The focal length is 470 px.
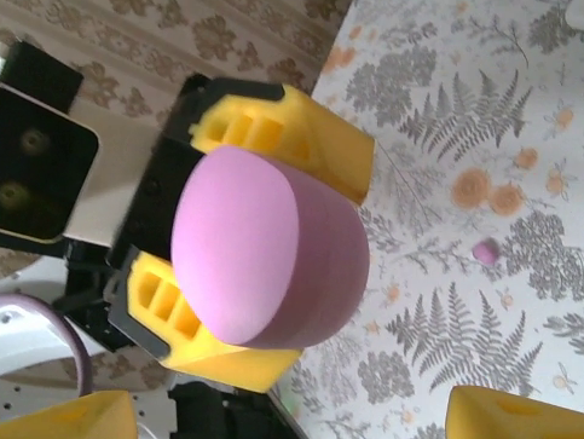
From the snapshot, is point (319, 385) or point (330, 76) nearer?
point (319, 385)

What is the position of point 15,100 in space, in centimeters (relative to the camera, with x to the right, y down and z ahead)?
(-8.2, -3.5, 13.8)

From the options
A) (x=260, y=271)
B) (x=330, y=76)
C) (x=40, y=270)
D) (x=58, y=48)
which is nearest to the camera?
(x=260, y=271)

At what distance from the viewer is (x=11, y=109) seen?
0.451ft

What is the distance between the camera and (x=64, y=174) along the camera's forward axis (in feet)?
0.503

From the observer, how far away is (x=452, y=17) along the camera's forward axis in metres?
0.547

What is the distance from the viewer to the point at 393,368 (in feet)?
1.528

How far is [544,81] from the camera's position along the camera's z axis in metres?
0.428

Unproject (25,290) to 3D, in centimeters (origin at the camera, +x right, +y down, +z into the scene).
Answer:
(-17.3, 4.7, 30.2)

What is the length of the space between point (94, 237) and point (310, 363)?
0.438 metres

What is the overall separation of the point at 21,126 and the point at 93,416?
10.1 centimetres

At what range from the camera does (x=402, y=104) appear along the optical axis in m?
0.573

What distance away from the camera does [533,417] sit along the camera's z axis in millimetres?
75

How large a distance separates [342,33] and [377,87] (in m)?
0.163

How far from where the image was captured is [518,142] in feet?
1.412

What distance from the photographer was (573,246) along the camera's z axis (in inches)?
14.34

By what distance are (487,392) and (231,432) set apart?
48.4cm

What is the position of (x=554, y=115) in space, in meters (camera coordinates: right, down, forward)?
(0.227, -0.090, 0.410)

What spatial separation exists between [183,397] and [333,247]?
0.463 meters

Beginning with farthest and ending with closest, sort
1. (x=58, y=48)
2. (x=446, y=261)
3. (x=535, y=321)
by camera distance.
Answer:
(x=58, y=48) > (x=446, y=261) > (x=535, y=321)

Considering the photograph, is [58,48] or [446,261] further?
[58,48]

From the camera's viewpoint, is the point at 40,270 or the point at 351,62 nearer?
the point at 40,270

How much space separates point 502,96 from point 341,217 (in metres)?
0.423
